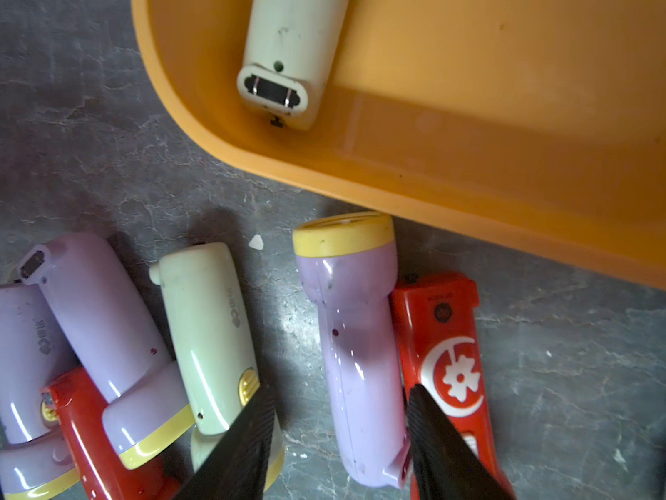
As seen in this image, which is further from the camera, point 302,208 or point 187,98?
point 302,208

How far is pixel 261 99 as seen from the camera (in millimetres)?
110

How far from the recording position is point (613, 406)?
14.1 cm

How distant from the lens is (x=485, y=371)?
150mm

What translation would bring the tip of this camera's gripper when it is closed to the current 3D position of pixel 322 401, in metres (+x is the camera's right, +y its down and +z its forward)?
(-0.008, 0.037, 0.075)

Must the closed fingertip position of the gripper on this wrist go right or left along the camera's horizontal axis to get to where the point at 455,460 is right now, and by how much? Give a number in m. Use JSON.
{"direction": "right", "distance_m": 0.026}

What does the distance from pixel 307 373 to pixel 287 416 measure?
0.032 m

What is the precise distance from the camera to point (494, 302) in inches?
5.66

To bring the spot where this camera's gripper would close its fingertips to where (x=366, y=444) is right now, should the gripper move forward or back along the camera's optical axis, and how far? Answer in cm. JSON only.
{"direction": "forward", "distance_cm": 3.4}

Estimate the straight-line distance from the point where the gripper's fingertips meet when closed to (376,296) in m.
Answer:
0.040

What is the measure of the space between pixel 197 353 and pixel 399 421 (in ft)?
0.331

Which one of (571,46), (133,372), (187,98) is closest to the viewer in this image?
(187,98)

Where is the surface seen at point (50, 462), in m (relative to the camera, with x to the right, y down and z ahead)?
(-0.168, 0.117, 0.171)

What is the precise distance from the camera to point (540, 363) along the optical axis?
144mm

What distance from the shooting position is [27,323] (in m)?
0.169

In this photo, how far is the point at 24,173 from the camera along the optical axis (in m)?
0.186

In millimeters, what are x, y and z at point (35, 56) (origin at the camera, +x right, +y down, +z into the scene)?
(-182, -110, 171)

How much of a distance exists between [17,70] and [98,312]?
0.155m

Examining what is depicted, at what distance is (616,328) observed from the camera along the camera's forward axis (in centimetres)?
13.5

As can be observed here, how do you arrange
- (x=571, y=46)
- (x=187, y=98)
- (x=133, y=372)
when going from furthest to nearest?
(x=133, y=372) → (x=571, y=46) → (x=187, y=98)

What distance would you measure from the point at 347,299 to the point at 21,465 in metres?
0.216

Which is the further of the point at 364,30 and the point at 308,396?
the point at 308,396

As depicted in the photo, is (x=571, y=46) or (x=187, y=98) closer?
(x=187, y=98)

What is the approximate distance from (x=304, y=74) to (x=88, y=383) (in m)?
0.195

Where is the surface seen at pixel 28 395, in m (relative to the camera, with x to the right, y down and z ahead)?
(-0.178, 0.079, 0.168)

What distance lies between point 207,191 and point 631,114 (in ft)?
0.683

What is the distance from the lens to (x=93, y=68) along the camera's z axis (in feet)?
0.543
